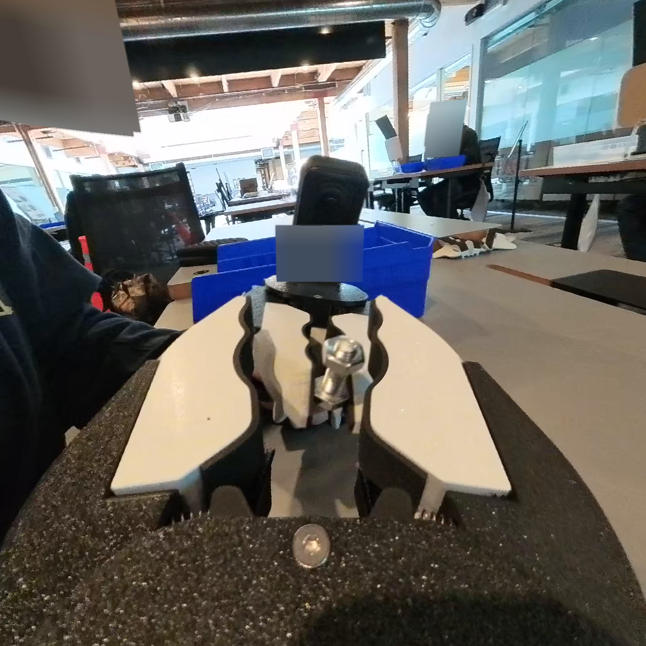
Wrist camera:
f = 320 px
(1) Is pixel 475,467 set back farther from the camera than pixel 315,28? Yes or no?
Solution: no
(2) Given 5.6 inches, is pixel 56,357 nearer the camera than that? Yes or no?
Solution: no
(3) is pixel 483,27 nearer to camera compared to pixel 322,583
Yes or no?
Solution: no
(4) What's the distance from my viewpoint to pixel 397,91? Roughly is fine.
Solution: The camera sees pixel 397,91 at a depth of 185 inches.
